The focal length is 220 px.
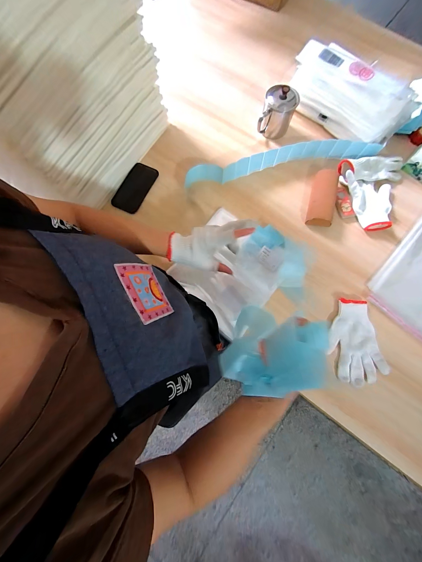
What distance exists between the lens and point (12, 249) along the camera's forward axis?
0.186 metres

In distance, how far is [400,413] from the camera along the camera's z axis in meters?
0.492

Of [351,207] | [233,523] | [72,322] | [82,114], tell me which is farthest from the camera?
[233,523]

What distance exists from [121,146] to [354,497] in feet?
5.503

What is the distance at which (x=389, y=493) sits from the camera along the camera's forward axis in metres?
0.993

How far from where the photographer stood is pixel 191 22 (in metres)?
0.778

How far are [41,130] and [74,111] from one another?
74mm

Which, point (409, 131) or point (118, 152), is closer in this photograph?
point (118, 152)

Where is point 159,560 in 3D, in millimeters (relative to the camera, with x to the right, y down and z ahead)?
(-255, 1376, 1041)

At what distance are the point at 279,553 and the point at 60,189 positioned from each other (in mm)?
1586

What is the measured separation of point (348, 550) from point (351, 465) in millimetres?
323

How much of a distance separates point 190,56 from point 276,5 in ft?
1.255

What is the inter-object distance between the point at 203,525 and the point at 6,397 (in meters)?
1.523

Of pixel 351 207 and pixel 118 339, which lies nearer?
pixel 118 339

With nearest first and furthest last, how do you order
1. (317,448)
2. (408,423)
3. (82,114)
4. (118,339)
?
(118,339) < (82,114) < (408,423) < (317,448)

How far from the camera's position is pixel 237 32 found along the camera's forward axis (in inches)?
30.07

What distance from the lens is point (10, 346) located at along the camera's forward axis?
157mm

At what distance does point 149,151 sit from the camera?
2.099ft

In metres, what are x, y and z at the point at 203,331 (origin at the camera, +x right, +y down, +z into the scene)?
(-0.016, 0.109, 0.462)

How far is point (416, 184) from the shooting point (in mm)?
639

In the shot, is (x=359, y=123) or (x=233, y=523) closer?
(x=359, y=123)

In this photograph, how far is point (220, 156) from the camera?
65.7 cm

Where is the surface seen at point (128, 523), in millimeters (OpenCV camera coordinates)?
(-77, 227, 198)
